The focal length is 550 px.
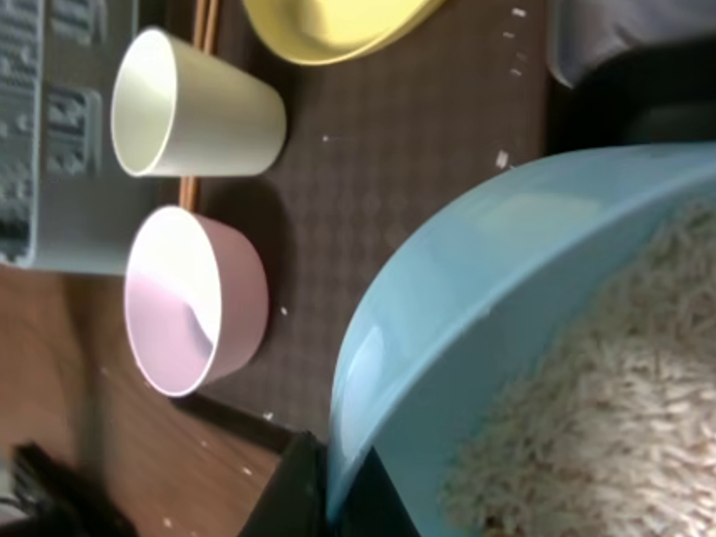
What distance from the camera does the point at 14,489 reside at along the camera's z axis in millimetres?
641

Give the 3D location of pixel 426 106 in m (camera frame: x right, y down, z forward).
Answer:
(0.033, -0.078, 0.266)

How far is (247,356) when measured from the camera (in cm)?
33.7

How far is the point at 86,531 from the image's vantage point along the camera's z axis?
485 millimetres

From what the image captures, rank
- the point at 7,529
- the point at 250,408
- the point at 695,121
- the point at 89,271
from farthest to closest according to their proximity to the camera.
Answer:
the point at 7,529, the point at 89,271, the point at 250,408, the point at 695,121

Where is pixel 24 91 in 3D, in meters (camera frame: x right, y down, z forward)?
(-0.412, -0.218, 0.646)

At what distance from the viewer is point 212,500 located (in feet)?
1.249

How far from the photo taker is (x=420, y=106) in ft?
0.879

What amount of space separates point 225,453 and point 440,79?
0.277m

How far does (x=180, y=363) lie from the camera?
36.1cm

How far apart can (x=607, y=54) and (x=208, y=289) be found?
0.281 m

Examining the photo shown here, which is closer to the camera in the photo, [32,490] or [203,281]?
[203,281]

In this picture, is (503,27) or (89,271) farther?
(89,271)

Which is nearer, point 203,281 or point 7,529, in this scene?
point 203,281

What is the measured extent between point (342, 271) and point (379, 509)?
0.237 m

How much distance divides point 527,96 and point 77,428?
541 mm

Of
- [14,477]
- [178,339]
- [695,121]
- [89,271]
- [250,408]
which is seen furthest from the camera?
[14,477]

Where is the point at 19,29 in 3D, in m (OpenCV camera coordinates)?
(-0.405, -0.286, 0.626)

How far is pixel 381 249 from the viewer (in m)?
0.282

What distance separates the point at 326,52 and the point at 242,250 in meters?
0.124

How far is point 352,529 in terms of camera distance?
2.42 inches

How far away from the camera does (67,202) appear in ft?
1.249

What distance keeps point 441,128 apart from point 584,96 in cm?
8.3
